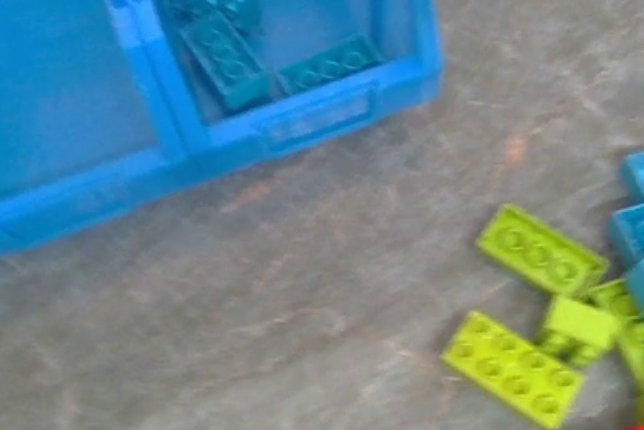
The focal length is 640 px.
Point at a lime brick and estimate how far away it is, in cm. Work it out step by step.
Pixel: (487, 352)
Edges: (455, 334), (570, 405)
Span in the image = √((570 - 455)² + (405 - 334)²) = 135 px
True span ≈ 6.5 cm
Depth = focal length × true span / span in the image = 640 × 6.5 / 135 = 30.8 cm
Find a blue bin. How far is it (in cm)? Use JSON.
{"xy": [8, 92], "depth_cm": 44.5}
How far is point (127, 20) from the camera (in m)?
0.321
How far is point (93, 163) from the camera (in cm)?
41.7
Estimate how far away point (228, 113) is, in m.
0.421
